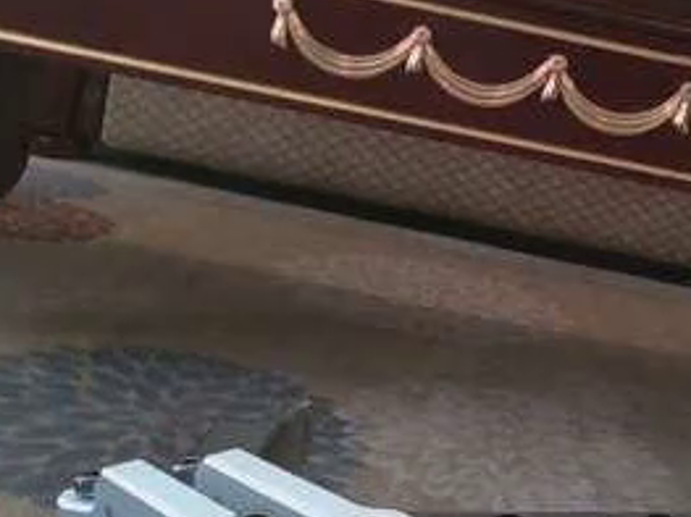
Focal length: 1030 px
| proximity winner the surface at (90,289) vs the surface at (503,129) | The surface at (503,129). |
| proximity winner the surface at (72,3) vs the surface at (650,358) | The surface at (72,3). |
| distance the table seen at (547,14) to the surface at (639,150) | 132 millimeters. |
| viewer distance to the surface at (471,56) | 801 millimeters. |
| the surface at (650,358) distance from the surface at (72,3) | 928 millimeters. |
